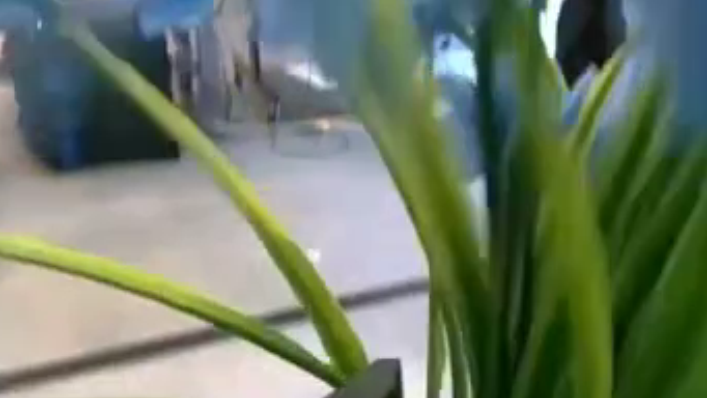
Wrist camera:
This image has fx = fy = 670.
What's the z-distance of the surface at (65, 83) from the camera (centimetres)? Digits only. 245.9
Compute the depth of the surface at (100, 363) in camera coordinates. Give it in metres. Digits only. 1.682
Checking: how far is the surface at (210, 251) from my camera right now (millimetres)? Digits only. 2146
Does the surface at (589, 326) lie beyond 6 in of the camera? No
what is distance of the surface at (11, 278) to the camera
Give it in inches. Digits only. 78.8
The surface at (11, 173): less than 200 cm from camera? No
